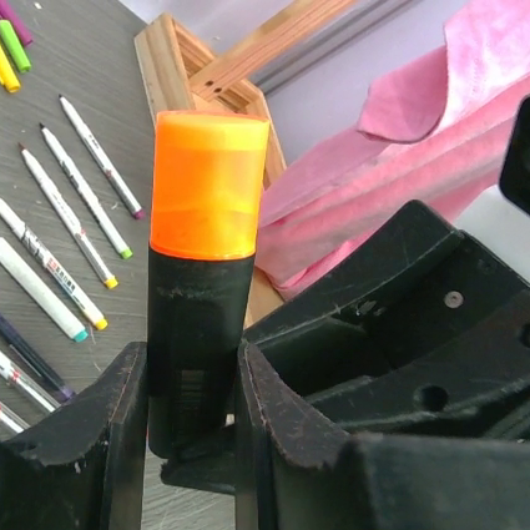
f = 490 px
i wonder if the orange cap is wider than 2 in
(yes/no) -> No.
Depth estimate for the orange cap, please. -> Roughly 4.2 in.
